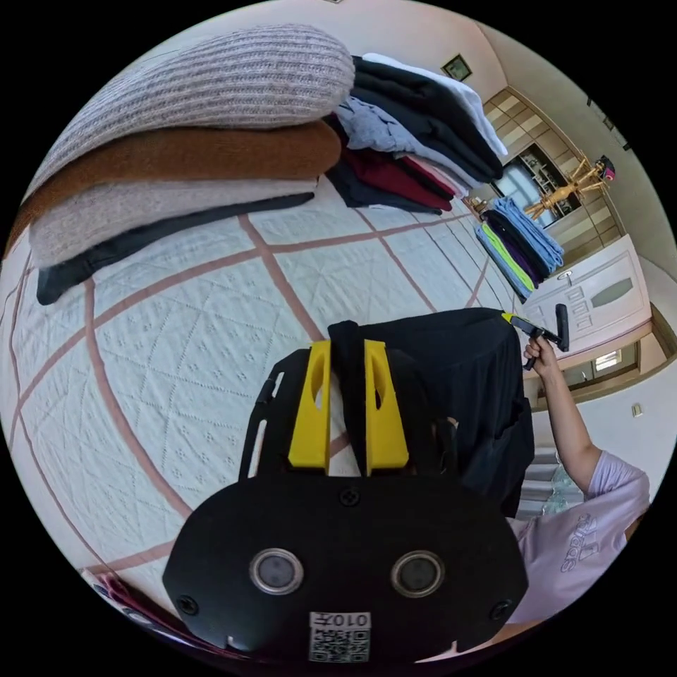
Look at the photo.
the surface at x=221, y=467 depth from viewpoint: 137mm
the surface at x=344, y=450 depth value: 190mm
range to the surface at x=290, y=235: 240mm
the surface at x=297, y=248 depth value: 239mm
the surface at x=197, y=460 depth value: 129mm
